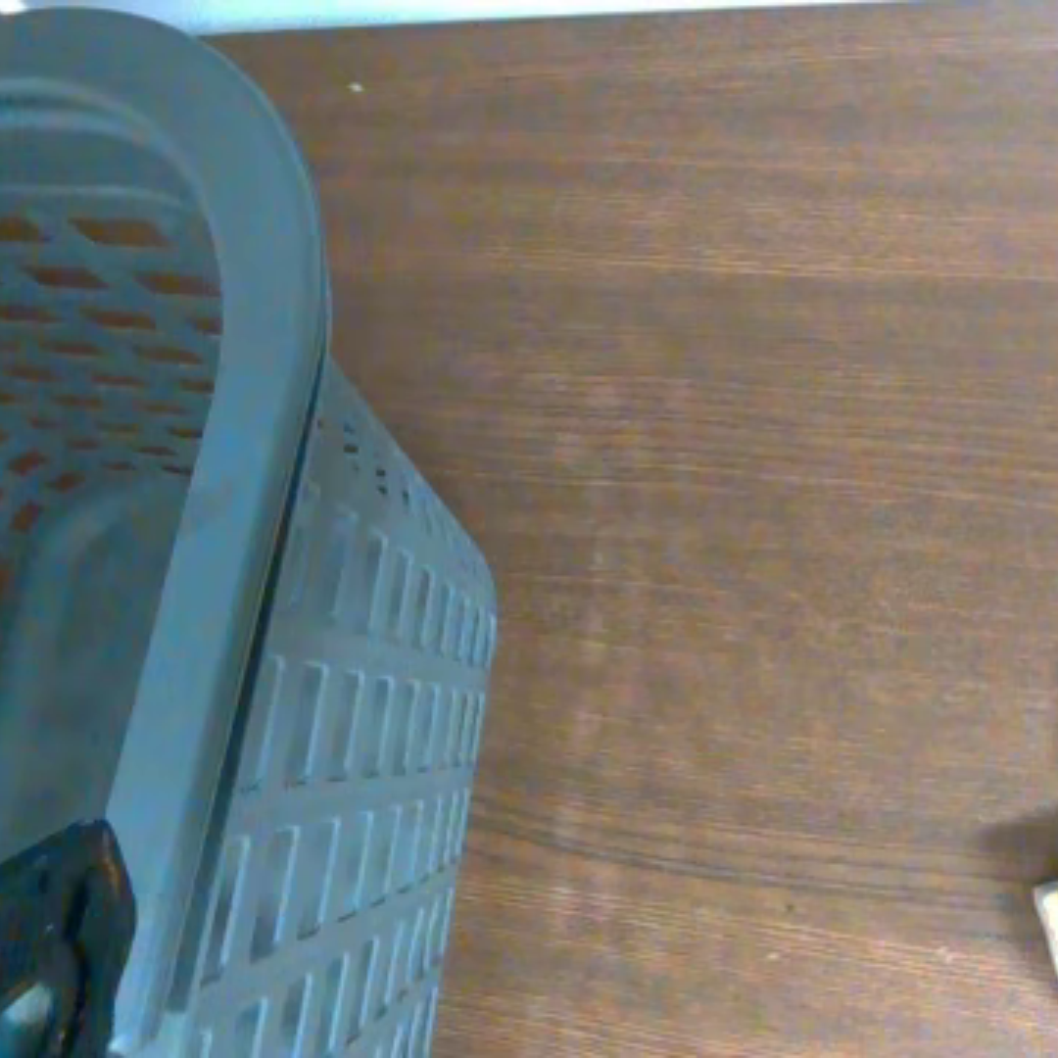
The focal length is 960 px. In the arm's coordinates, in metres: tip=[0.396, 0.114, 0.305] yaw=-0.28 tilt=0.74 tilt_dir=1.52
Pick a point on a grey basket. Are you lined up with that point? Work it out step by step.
Grey basket: pixel (63, 542)
Going straight down, the gripper lands at: (758, 803)
Error right in the picture: about -0.313 m
Error up in the picture: about 0.114 m
Picture right, in the arm's axes = (cos(yaw), sin(yaw)) = (cos(-0.28), sin(-0.28)) = (0.961, -0.276)
Picture up, in the arm's axes = (-sin(yaw), cos(yaw)) = (0.276, 0.961)
Move = error right * picture right + error up * picture up = -0.313 * (0.961, -0.276) + 0.114 * (0.276, 0.961) = (-0.269, 0.196) m
Goal = tip + move = (0.396, 0.114) + (-0.269, 0.196) = (0.127, 0.310) m
Length of the move = sqrt((-0.269)^2 + 0.196^2) = 0.333 m
Lined up (within 0.02 m)? 0.333 >= 0.02, so no
